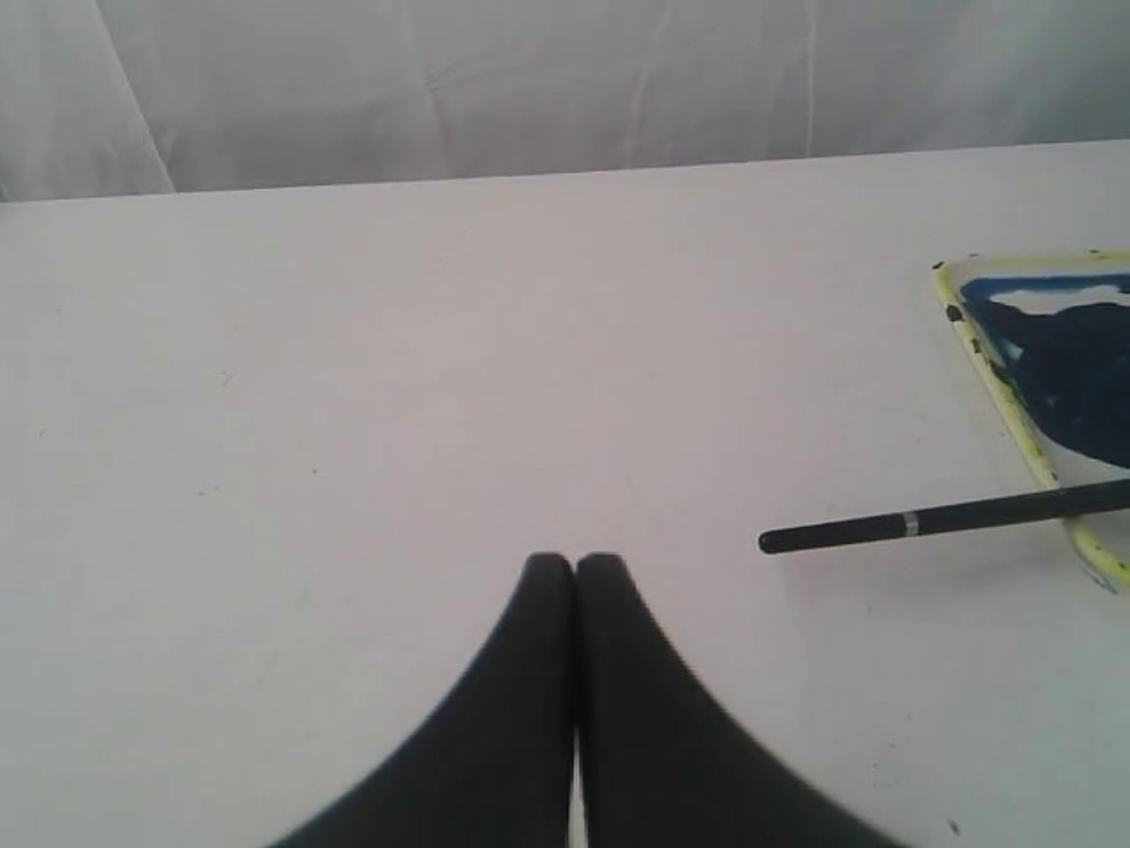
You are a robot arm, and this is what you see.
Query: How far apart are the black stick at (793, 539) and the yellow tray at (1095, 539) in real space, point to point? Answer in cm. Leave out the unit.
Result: 11.2
